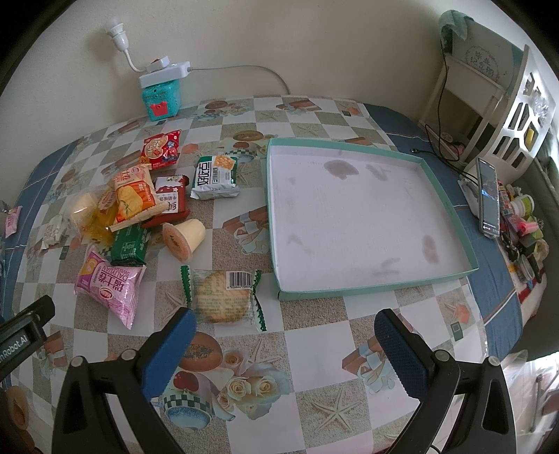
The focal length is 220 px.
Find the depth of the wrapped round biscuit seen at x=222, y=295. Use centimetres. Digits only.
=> 18.4
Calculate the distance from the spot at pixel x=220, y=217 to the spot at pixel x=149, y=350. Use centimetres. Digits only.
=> 20.3
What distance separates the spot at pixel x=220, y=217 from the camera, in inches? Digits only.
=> 9.9
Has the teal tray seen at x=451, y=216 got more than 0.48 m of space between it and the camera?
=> no
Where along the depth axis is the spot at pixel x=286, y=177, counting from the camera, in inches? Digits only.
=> 11.3
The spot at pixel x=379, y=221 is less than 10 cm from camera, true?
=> no
